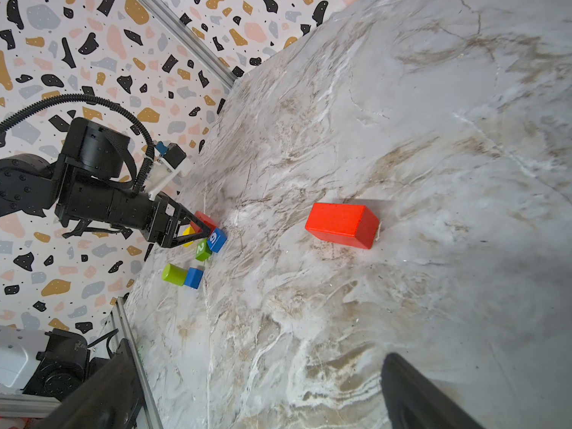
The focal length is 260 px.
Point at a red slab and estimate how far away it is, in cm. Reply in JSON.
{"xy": [340, 222], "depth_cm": 23.3}
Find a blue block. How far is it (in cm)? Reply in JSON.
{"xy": [193, 278], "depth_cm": 43.0}
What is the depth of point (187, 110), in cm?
80.1
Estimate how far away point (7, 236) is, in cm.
60.5
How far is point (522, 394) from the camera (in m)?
0.14
